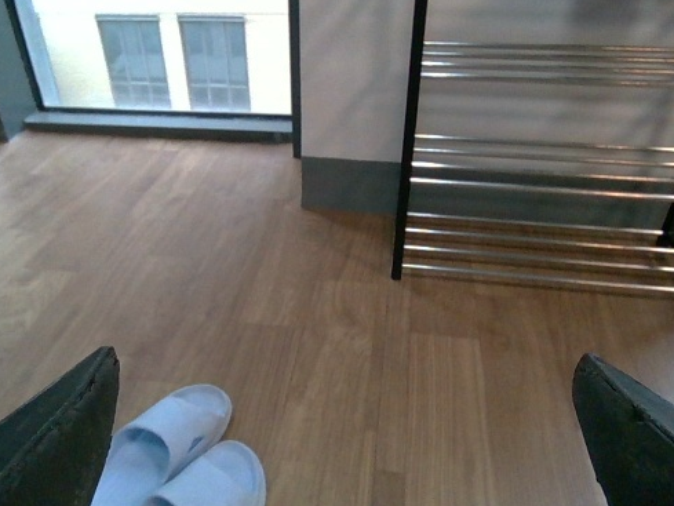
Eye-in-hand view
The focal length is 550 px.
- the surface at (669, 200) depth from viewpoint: 103.9 cm
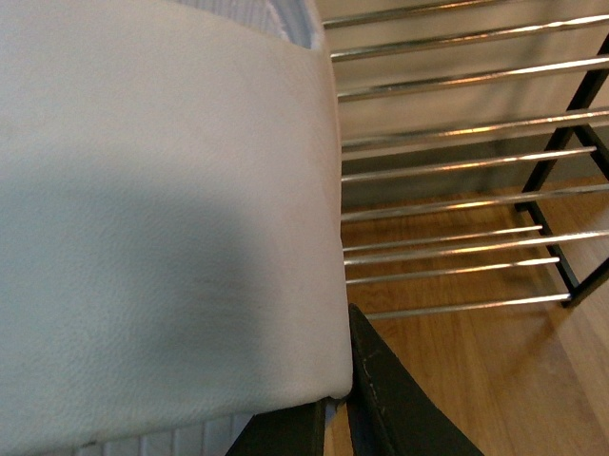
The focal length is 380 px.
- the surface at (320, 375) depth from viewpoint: 6.7 cm
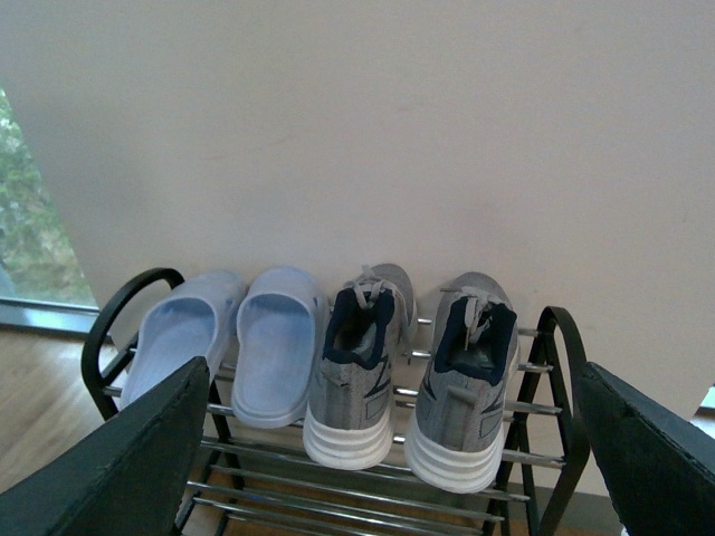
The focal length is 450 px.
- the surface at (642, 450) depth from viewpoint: 7.8 cm
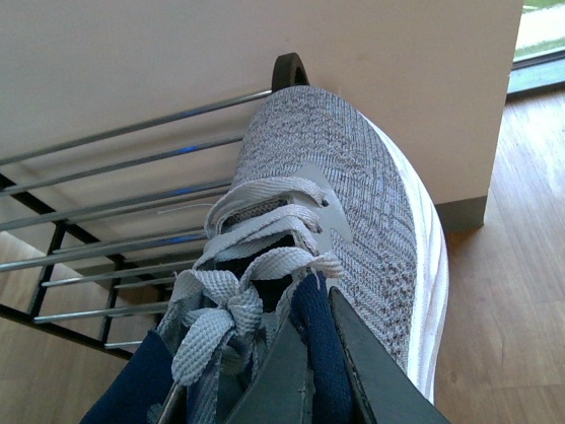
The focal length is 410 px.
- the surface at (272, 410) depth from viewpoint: 6.1 cm
